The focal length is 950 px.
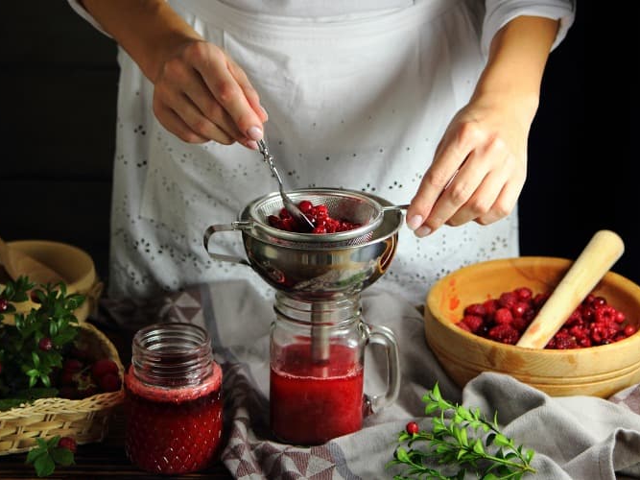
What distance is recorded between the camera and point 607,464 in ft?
3.60

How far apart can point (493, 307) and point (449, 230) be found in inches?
10.0

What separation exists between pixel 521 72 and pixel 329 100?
1.02ft

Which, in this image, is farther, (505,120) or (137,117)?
(137,117)

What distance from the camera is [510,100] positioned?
1.25 metres

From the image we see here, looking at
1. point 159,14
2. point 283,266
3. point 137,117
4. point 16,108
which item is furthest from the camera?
point 16,108

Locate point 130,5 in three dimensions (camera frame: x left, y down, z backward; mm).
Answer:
(266, -330, -1336)

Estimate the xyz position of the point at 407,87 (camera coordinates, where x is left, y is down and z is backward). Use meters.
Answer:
(-0.14, -0.24, -1.49)

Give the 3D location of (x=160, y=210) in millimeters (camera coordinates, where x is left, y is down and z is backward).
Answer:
(271, -50, -1617)

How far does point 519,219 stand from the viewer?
220 centimetres

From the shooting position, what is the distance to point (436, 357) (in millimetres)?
1354

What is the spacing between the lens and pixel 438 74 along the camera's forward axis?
4.94 ft

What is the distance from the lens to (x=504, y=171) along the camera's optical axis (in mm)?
1170

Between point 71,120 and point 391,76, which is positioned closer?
point 391,76

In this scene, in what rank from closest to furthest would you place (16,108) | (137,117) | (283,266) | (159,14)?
(283,266) < (159,14) < (137,117) < (16,108)

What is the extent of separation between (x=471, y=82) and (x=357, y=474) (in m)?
0.70

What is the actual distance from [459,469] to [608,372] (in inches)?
10.4

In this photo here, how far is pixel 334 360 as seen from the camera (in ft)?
3.97

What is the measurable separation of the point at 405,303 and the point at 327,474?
405mm

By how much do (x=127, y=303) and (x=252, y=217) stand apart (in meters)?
0.49

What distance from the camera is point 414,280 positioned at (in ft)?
5.41

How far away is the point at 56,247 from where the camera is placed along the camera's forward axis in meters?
1.60

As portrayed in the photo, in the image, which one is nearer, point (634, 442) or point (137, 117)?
point (634, 442)
